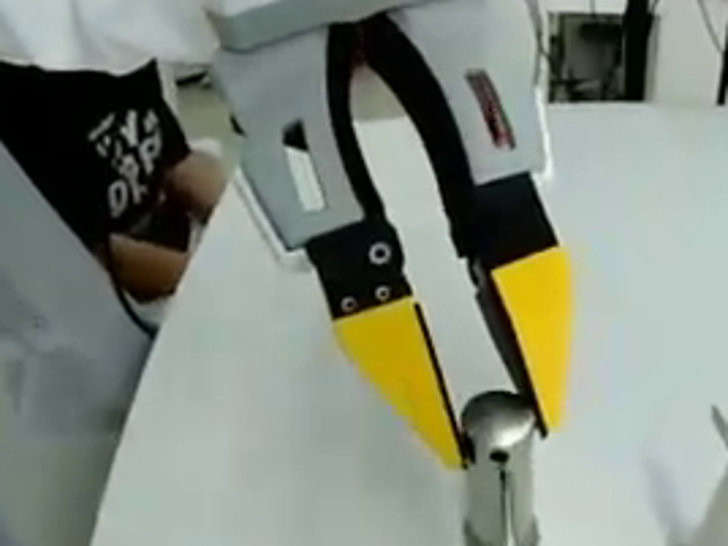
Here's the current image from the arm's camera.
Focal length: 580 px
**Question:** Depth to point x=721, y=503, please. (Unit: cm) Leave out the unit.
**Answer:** 12.3

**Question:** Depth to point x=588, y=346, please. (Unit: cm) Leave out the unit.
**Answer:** 24.7

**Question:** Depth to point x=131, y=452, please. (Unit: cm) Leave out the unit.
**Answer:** 24.4

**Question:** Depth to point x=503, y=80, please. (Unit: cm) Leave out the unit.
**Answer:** 15.2

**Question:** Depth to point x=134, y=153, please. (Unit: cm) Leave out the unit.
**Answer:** 77.9

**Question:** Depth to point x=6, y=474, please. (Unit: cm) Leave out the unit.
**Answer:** 21.0

